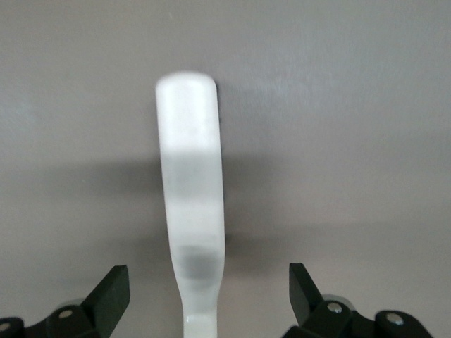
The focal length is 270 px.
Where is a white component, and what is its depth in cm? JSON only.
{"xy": [187, 98], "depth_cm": 16.6}
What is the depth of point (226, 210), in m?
0.225
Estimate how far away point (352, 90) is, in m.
0.206
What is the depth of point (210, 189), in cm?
18.5
